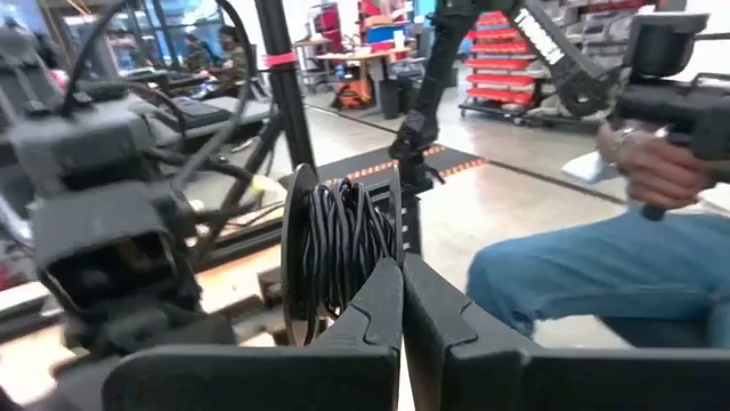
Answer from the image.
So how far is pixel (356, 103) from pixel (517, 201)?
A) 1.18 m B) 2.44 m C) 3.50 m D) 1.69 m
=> C) 3.50 m
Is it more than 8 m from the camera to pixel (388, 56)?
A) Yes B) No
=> B) No
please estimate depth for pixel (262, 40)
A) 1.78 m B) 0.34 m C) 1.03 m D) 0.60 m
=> D) 0.60 m
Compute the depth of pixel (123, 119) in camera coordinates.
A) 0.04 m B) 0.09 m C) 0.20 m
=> C) 0.20 m
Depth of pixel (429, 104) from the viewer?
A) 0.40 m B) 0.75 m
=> B) 0.75 m
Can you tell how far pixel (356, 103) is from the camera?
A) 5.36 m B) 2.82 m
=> A) 5.36 m
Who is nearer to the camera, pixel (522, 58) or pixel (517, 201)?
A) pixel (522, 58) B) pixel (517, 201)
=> B) pixel (517, 201)
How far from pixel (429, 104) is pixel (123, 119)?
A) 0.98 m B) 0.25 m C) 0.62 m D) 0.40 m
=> C) 0.62 m
